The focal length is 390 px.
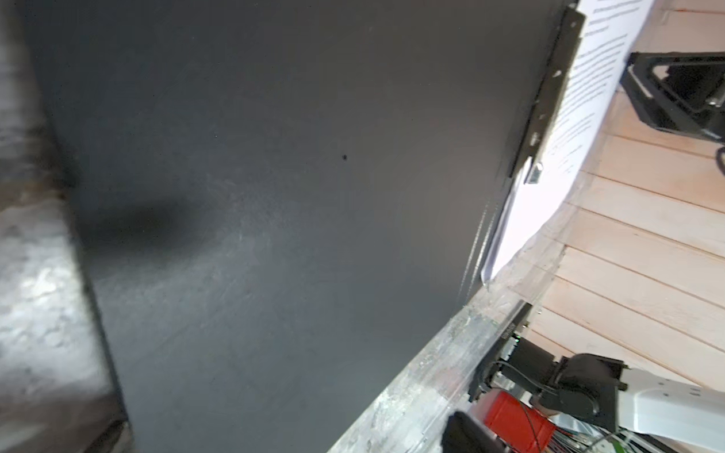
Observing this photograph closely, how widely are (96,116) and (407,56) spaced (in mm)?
88

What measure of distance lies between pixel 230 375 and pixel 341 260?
0.051m

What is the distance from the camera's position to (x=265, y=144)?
0.087 metres

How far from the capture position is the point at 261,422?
141mm

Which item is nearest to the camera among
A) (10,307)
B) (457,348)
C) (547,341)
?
(10,307)

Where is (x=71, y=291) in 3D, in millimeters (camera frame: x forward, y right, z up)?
(66, -57, -12)

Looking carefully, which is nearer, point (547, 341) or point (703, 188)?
point (703, 188)

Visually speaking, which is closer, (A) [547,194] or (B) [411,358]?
(B) [411,358]

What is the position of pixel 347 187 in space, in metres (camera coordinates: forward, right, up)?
(0.121, -0.006, 0.011)

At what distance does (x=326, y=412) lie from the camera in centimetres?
18.6

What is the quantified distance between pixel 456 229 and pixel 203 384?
0.161m

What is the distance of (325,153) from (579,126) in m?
0.383

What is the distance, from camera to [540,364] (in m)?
0.622

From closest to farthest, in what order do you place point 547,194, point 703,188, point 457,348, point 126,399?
point 126,399 → point 457,348 → point 547,194 → point 703,188

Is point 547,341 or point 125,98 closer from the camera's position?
point 125,98

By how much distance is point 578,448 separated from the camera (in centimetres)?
91.0

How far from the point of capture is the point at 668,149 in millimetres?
747

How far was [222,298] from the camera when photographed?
0.100m

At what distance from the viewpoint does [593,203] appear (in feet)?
2.726

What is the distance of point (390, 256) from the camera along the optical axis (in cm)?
16.9

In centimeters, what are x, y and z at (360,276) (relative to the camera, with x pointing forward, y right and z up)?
(15.4, -0.2, -1.8)

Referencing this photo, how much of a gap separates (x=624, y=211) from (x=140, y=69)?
902 mm

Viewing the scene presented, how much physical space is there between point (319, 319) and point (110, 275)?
0.271 feet
